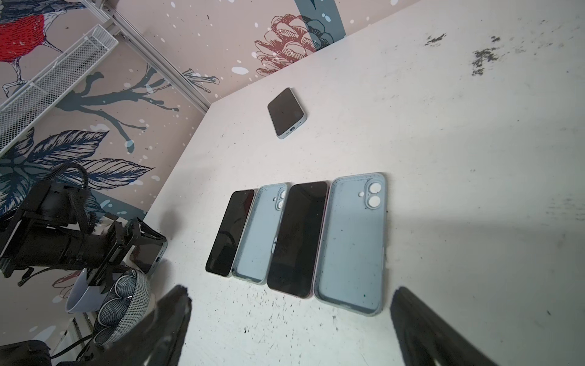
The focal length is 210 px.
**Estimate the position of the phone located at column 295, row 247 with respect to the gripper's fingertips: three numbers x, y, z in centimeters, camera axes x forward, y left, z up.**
(18.4, -0.7, -3.5)

